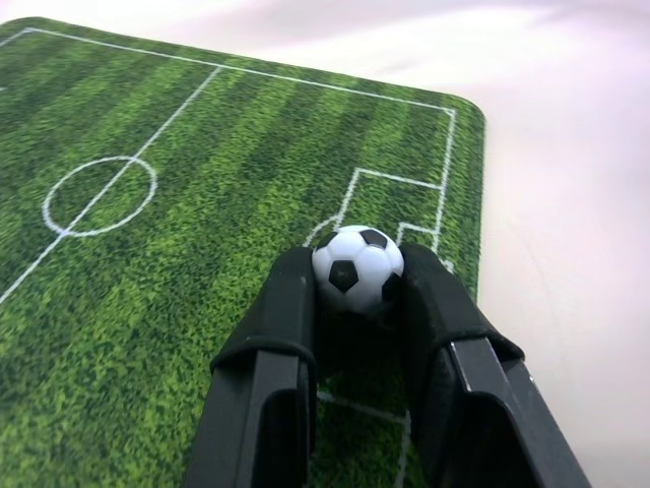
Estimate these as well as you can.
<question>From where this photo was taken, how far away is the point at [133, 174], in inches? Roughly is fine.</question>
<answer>5 inches</answer>
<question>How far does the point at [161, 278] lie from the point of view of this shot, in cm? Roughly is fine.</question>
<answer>11 centimetres</answer>
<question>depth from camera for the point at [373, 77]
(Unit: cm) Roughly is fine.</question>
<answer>18 centimetres</answer>
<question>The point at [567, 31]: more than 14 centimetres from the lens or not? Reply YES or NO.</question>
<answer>YES</answer>
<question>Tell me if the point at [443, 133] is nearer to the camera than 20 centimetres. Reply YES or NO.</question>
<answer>YES</answer>
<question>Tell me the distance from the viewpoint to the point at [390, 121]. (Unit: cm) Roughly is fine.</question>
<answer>16 centimetres</answer>
